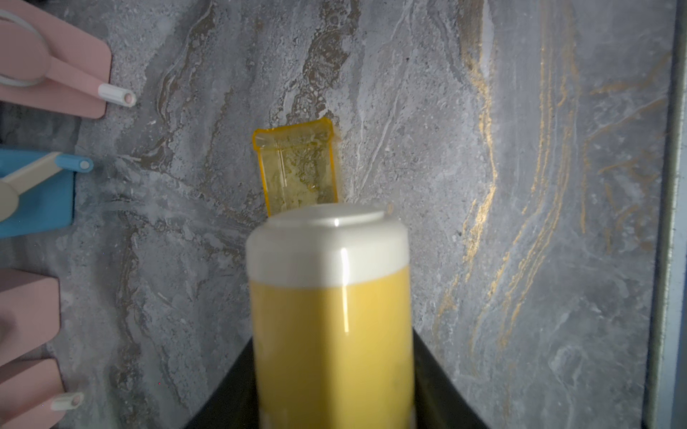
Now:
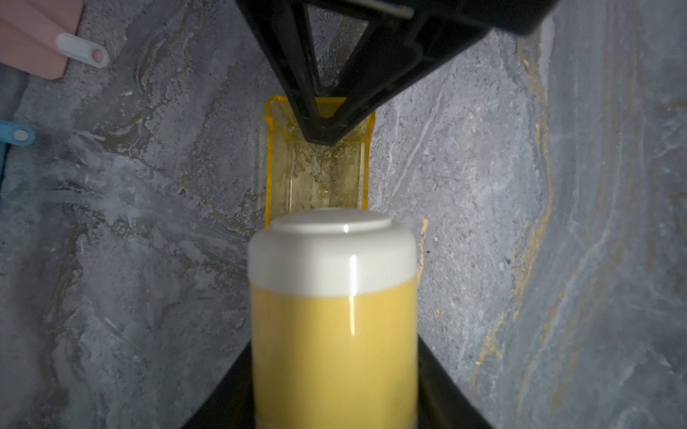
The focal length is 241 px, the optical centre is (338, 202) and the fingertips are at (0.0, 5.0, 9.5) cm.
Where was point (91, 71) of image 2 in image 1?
[124, 108]
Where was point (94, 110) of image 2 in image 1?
[130, 138]
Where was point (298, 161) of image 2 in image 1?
[286, 165]
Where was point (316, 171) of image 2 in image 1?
[300, 172]
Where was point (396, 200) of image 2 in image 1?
[365, 190]
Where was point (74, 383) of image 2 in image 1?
[143, 339]
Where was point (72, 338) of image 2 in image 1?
[137, 308]
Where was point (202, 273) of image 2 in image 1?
[222, 256]
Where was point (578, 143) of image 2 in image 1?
[517, 130]
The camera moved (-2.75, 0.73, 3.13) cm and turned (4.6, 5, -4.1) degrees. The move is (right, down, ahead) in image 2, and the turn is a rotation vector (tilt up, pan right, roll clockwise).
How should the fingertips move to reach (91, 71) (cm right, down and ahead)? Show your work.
Match in image 1: (124, 108)
Lens distortion: small
Without the rotation = (124, 108) rotated by (-4.6, -5, 4.1) degrees = (98, 106)
Disparity in y = 106 - 71 = 35 px
Pixels from centre = 106 - 202 = -96 px
Depth = (focal length × move down - pixels from centre × move ahead) / disparity = (241 × 0.73 - (-96) × 3.13) / 35 = (175.93 - (-300.48)) / 35 = 476.41 / 35 = 13.6 cm
Right of the camera ≈ -14.1 cm
Down from the camera ≈ -7.0 cm
Offset = (right, down, depth) - fingertips = (-14.1, -7.0, 13.6) - (0.0, 5.0, 9.5) = (-14.1, -12.0, 4.1) cm
If I closed now, would that point be between the fingertips? no
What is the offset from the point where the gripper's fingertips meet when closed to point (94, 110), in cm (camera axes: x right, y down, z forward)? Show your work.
Match in image 1: (130, 138)
Lens distortion: small
Without the rotation = (130, 138) rotated by (-4.6, -5, 4.1) degrees = (100, 138)
Disparity in y = 138 - 110 = 28 px
Pixels from centre = 138 - 202 = -64 px
Depth = (focal length × move down - pixels from centre × move ahead) / disparity = (241 × 0.73 - (-64) × 3.13) / 28 = (175.93 - (-200.32)) / 28 = 376.25 / 28 = 13.4 cm
Right of the camera ≈ -13.7 cm
Down from the camera ≈ -4.8 cm
Offset = (right, down, depth) - fingertips = (-13.7, -4.8, 13.4) - (0.0, 5.0, 9.5) = (-13.7, -9.8, 3.9) cm
If I closed now, would that point be between the fingertips? no
